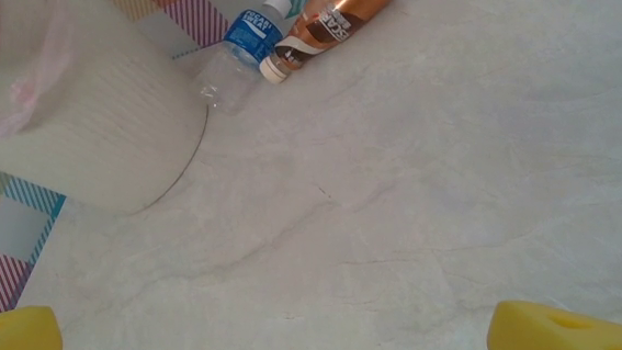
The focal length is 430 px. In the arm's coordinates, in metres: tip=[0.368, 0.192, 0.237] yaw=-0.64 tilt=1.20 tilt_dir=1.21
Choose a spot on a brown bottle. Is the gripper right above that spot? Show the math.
Brown bottle: pixel (342, 3)
Where the gripper would land: below the image
Error right in the image: about -0.027 m
Error up in the image: about 0.365 m
Image right, in the arm's axes = (cos(yaw), sin(yaw)) = (cos(-0.64), sin(-0.64)) = (0.802, -0.597)
Image up, in the arm's axes = (-sin(yaw), cos(yaw)) = (0.597, 0.802)
Move = error right * image right + error up * image up = -0.027 * (0.802, -0.597) + 0.365 * (0.597, 0.802) = (0.196, 0.309) m
Target = tip + move = (0.368, 0.192) + (0.196, 0.309) = (0.564, 0.501) m
Length of the move = sqrt(0.196^2 + 0.309^2) = 0.366 m
Lined up (within 0.02 m)? 0.366 >= 0.02, so no
